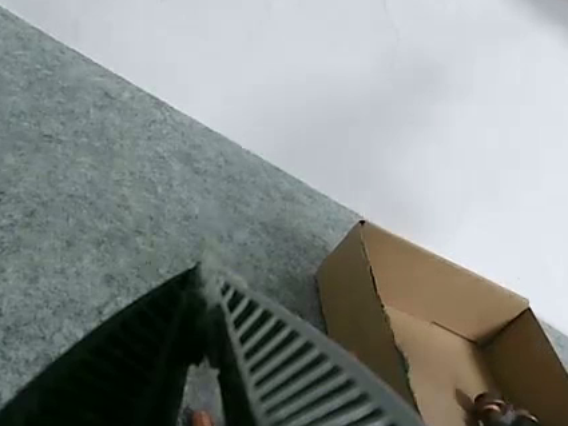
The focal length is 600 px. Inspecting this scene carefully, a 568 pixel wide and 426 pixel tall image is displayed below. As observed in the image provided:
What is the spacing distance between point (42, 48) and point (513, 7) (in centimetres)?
32.0

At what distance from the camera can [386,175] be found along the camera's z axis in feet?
1.617

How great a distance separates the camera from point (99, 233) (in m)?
0.297

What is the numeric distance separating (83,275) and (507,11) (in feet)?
1.087

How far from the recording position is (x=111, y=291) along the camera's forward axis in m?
0.276

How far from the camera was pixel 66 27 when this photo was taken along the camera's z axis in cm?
42.0

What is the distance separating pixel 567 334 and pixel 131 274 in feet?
1.507

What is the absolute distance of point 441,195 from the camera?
50.4 cm

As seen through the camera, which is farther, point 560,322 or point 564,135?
point 560,322

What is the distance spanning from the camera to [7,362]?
0.726 feet

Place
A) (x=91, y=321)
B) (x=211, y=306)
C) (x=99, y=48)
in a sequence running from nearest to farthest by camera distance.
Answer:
(x=211, y=306), (x=91, y=321), (x=99, y=48)

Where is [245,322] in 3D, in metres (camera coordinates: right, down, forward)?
(-0.007, 0.020, 0.112)

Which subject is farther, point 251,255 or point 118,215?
point 251,255

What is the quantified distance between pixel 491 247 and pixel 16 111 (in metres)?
0.396

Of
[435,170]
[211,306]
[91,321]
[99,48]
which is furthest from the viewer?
[435,170]

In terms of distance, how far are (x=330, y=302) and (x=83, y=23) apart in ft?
0.854

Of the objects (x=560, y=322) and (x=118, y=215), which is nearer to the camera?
(x=118, y=215)

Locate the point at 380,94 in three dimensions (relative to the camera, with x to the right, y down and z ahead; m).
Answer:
(0.072, -0.089, 0.454)

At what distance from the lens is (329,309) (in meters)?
0.358

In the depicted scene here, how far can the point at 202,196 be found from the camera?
374mm

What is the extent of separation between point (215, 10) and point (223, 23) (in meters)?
0.011

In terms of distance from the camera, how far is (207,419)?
0.250m

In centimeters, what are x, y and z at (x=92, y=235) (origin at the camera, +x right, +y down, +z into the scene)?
(-9.5, 1.1, 29.4)
